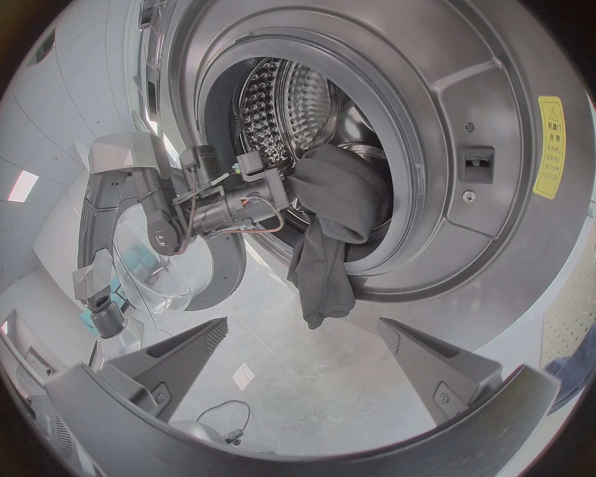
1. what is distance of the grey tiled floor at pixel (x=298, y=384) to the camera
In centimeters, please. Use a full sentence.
Looking through the camera, the grey tiled floor at pixel (x=298, y=384) is about 37.8 cm away.
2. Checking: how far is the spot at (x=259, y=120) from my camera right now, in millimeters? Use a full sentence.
Along the camera's viewing axis, the spot at (x=259, y=120) is 393 mm out.
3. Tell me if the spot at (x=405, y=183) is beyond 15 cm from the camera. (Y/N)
N
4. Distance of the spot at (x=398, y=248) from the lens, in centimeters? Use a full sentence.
The distance between the lens and the spot at (x=398, y=248) is 13.9 cm.
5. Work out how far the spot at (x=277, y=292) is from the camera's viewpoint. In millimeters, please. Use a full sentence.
The spot at (x=277, y=292) is at a depth of 719 mm.
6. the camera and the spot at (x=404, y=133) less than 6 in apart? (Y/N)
Y
